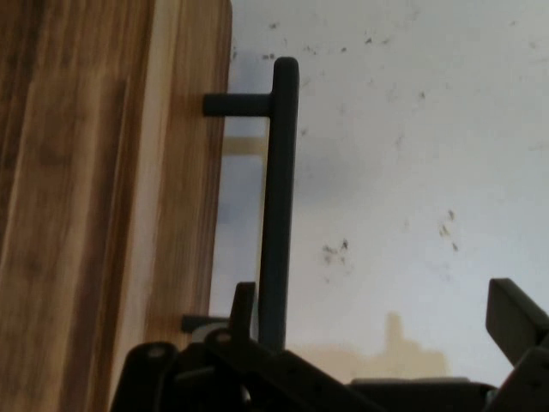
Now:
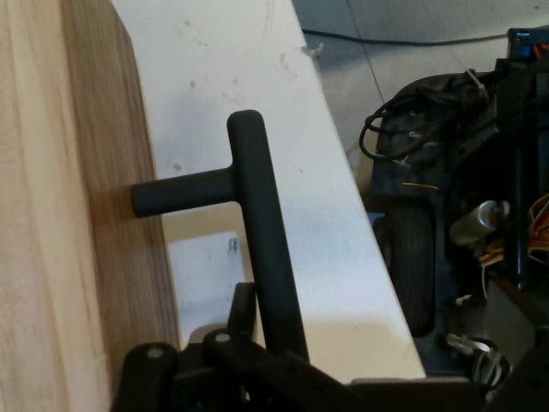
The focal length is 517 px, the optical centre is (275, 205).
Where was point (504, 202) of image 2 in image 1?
out of view
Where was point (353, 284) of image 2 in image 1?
out of view
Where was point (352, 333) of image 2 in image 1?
out of view
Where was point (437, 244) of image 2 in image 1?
out of view
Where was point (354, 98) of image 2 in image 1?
out of view
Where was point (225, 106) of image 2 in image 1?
out of view
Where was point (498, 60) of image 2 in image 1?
out of view
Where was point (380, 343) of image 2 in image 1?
out of view
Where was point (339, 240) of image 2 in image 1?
out of view
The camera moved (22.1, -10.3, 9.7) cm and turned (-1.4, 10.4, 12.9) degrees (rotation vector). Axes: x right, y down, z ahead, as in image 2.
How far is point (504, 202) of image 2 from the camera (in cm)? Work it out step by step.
Match in image 1: out of view, so can't triangulate
Depth ≈ 54.1 cm
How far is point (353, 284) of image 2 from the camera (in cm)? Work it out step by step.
Match in image 1: out of view, so can't triangulate
Depth ≈ 25.5 cm
